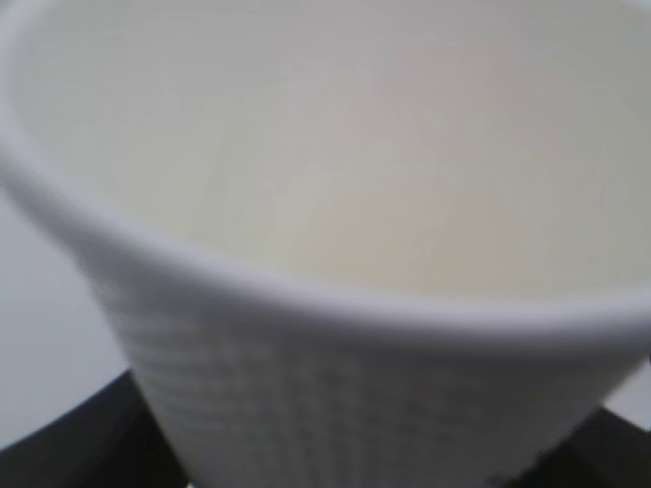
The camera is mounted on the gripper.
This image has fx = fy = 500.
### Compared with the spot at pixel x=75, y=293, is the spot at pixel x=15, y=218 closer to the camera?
No.

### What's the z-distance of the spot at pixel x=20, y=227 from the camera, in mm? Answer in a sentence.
The depth at the spot at pixel x=20, y=227 is 409 millimeters.

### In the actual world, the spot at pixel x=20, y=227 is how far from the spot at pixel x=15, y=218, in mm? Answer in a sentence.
The segment joining the spot at pixel x=20, y=227 and the spot at pixel x=15, y=218 has a length of 17 millimeters.

